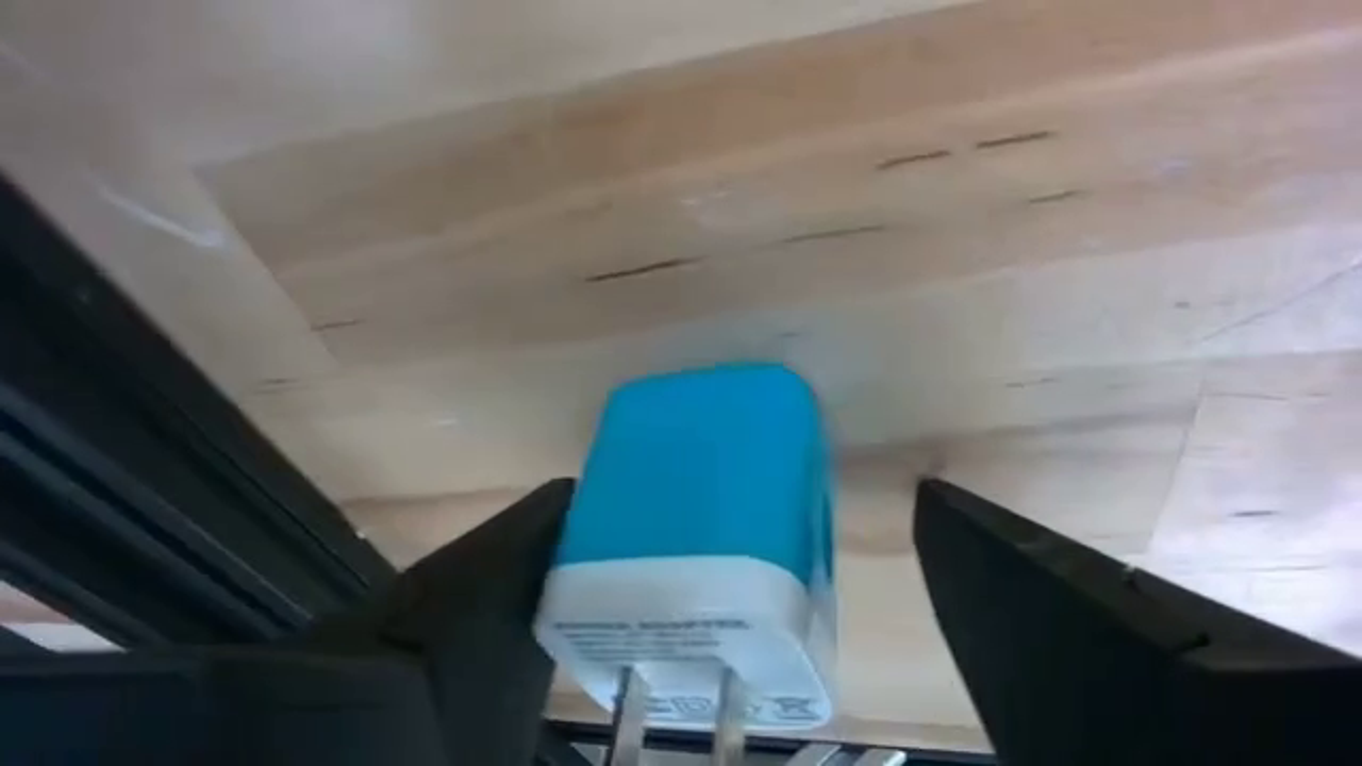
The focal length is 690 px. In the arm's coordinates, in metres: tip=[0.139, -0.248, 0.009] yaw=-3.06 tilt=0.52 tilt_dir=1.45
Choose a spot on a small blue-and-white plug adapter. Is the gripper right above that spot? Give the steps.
Small blue-and-white plug adapter: pixel (688, 603)
Spot straight below the gripper: (750, 510)
Offset right in the picture ≈ -0.007 m
Offset up in the picture ≈ 0.024 m (measured parallel to the ground, though from here the point appears below the landing spot)
Picture right, in the arm's axes = (cos(yaw), sin(yaw)) = (cos(-3.06), sin(-3.06)) = (-0.997, -0.082)
Picture up, in the arm's axes = (-sin(yaw), cos(yaw)) = (0.082, -0.997)
Move = offset right · picture right + offset up · picture up = -0.007 · (-0.997, -0.082) + 0.024 · (0.082, -0.997) = (0.009, -0.023) m
Target = tip + move = (0.139, -0.248) + (0.009, -0.023) = (0.148, -0.271) m
Distance to move = √(0.009² + (-0.023)²) = 0.025 m
Lined up (within 0.02 m)? 0.025 ≥ 0.02, so no
